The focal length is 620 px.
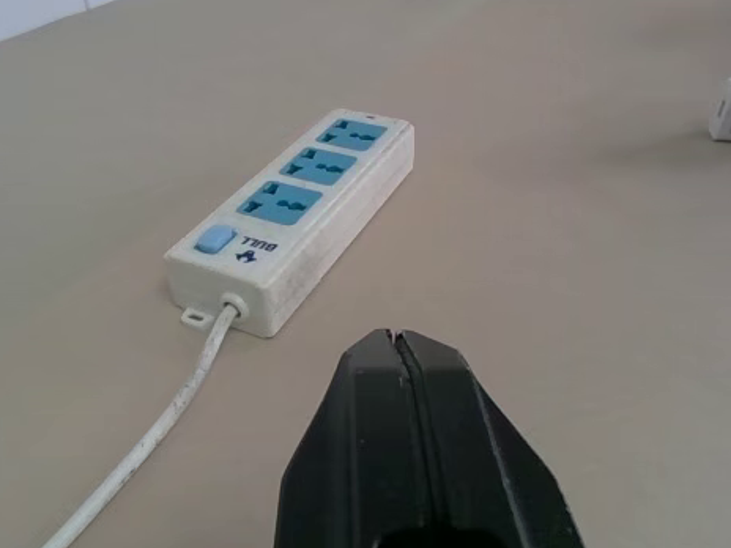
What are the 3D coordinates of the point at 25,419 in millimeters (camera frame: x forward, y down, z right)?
(247, 61, -142)

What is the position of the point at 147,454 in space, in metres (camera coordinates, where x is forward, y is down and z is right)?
(0.232, 0.070, -0.085)

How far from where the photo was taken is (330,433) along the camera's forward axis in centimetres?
6.8

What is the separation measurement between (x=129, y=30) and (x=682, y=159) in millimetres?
528

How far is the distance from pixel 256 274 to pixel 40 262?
143 mm

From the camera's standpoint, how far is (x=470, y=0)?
68.5 centimetres

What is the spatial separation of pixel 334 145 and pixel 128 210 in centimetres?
13.0

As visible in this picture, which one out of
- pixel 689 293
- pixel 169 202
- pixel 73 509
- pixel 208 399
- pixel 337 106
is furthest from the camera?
pixel 337 106

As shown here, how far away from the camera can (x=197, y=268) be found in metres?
0.278

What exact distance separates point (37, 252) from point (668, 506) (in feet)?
1.072

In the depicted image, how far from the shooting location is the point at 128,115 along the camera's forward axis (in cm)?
46.9

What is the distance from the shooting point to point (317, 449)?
0.220 ft

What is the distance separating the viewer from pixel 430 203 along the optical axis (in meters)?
0.370

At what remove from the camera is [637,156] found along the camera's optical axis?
0.409 m

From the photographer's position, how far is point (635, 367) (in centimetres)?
26.9

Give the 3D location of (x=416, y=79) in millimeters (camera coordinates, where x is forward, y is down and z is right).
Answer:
(512, -158, 41)

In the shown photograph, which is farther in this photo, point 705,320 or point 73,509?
point 705,320

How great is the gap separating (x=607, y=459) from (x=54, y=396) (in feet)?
0.743

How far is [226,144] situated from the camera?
431 millimetres

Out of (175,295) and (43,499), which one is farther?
(175,295)

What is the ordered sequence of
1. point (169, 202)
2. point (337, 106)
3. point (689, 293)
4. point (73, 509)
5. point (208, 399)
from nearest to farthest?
point (73, 509) < point (208, 399) < point (689, 293) < point (169, 202) < point (337, 106)

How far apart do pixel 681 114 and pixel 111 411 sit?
42.4 centimetres

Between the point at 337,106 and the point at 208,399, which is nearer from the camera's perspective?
the point at 208,399
